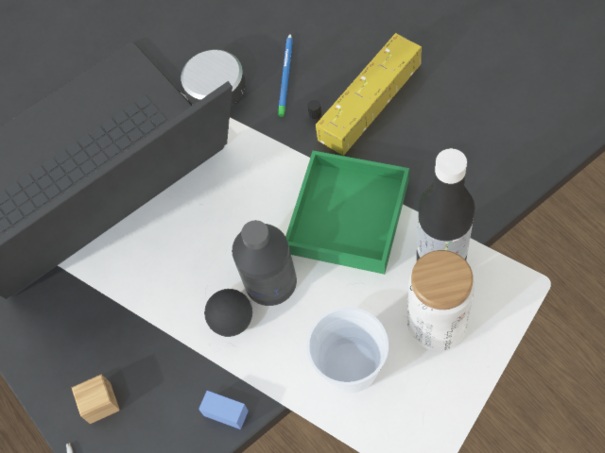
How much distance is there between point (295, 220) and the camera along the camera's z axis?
1.07 meters

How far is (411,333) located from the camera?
3.279 feet

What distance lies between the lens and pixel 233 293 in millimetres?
1005

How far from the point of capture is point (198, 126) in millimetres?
994

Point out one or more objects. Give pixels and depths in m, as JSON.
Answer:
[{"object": "cup", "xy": [348, 348], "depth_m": 1.010}, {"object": "cap", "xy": [314, 109], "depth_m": 1.151}, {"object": "bottle", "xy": [446, 209], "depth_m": 0.897}, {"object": "ball", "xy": [228, 312], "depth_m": 0.992}]

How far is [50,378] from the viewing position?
1034mm

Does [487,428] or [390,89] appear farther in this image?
[487,428]

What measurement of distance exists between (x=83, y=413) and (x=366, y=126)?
19.99 inches

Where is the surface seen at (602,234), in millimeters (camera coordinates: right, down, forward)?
(704, 19, 2029)

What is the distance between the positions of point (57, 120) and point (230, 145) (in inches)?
9.71

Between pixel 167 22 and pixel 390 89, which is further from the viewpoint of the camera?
pixel 167 22

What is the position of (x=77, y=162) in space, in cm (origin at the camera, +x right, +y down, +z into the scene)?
(-30.0, -8.5, 115.7)

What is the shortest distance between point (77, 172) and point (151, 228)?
0.13 m

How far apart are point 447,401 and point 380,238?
218mm

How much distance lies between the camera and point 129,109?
1.19 m

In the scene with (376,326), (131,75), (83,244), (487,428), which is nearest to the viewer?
(376,326)

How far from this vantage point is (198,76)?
46.27 inches

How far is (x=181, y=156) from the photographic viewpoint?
105.3 cm
